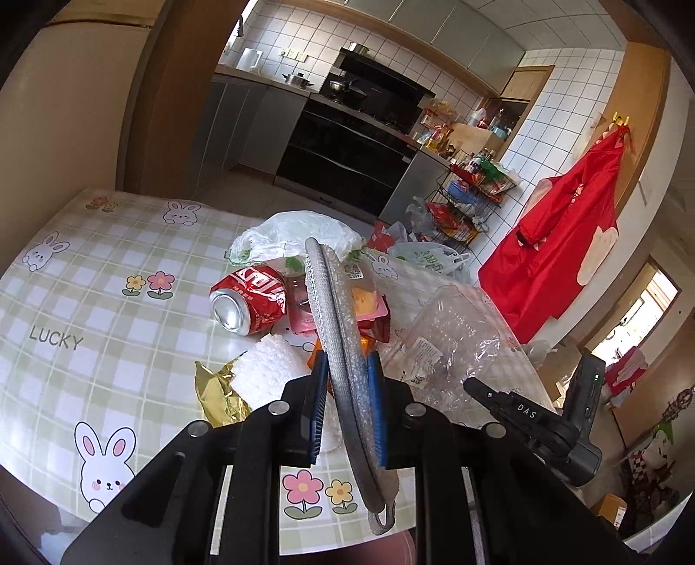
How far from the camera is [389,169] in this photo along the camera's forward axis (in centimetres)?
191.6

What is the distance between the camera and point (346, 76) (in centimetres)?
175.9

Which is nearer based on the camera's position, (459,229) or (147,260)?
(147,260)

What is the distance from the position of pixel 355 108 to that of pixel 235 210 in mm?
1242

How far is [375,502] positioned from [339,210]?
85.18 inches

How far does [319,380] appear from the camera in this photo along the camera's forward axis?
0.096m

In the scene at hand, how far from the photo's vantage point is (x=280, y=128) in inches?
66.43

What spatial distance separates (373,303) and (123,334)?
13.69 inches

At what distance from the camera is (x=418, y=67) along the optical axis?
5.797ft

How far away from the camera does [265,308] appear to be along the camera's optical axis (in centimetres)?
33.1

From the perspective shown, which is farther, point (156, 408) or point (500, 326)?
point (500, 326)

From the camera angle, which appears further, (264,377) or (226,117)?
(226,117)

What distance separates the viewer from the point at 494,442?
0.060m

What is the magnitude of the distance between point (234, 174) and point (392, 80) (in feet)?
5.149

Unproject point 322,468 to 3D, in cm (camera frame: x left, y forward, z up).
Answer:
(2.5, 23.7, -19.0)

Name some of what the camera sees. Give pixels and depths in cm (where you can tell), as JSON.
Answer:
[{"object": "checked tablecloth", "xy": [87, 283]}, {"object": "gold foil wrapper", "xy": [217, 391], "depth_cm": 21.6}, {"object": "grey shoe insole", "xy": [330, 296]}, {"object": "crushed red can", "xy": [250, 300], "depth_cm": 31.7}, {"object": "black oven", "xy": [348, 148], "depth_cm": 181.2}, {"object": "white plastic bag", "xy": [300, 235]}]

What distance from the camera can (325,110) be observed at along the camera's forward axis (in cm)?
161.2

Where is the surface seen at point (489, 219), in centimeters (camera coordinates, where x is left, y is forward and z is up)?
(-93.6, 151.7, 44.9)
